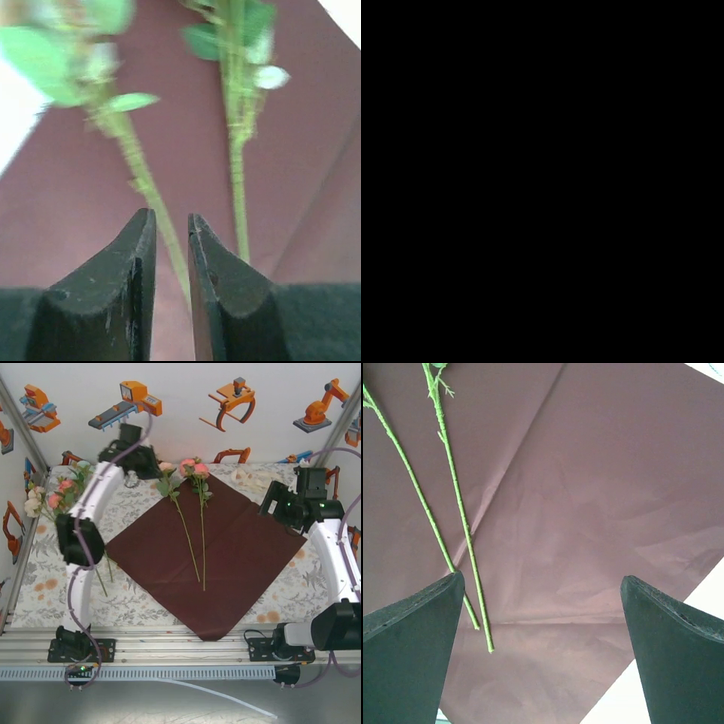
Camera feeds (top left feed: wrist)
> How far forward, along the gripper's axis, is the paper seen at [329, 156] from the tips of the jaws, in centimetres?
19.8 cm
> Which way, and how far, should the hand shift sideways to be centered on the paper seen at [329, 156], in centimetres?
right: 16.1 cm
